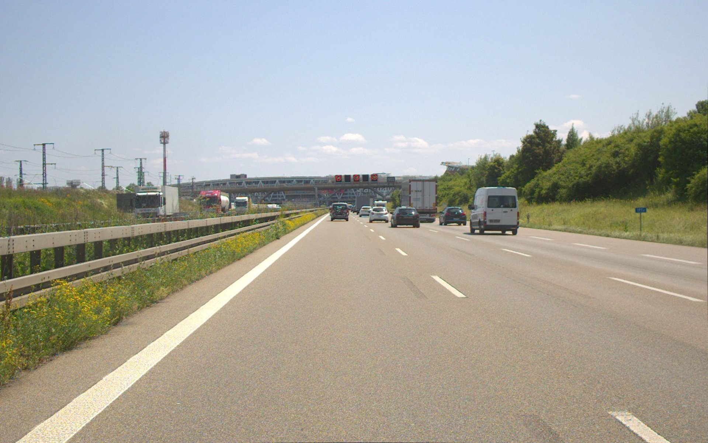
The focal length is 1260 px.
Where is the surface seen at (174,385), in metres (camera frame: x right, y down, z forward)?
(-1.48, 1.41, 10.61)

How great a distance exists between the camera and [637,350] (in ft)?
44.3

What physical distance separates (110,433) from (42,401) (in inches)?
61.9

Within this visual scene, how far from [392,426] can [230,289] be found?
1385cm

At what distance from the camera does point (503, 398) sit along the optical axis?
33.1ft

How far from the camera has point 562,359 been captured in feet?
41.5

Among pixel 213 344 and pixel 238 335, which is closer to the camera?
pixel 213 344

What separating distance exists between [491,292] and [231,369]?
10906mm

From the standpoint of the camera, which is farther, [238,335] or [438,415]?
[238,335]

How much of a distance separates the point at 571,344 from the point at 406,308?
4808mm

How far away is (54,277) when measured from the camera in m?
14.0

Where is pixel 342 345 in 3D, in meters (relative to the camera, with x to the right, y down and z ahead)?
(-0.11, 1.40, 13.89)

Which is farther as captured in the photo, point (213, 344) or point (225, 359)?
point (213, 344)

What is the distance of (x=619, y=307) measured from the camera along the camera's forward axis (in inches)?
754

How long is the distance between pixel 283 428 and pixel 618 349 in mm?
5941

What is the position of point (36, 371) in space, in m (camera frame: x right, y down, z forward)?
(-2.81, 1.37, 11.27)

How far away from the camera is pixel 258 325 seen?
52.3 feet

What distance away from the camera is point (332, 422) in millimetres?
8938

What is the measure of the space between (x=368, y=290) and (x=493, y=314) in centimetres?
502

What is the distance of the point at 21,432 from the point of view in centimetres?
849

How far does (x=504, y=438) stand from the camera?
832cm

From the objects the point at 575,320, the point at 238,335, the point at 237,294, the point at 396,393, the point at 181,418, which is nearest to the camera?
the point at 181,418

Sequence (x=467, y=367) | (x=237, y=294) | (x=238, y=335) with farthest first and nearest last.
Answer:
(x=237, y=294)
(x=238, y=335)
(x=467, y=367)
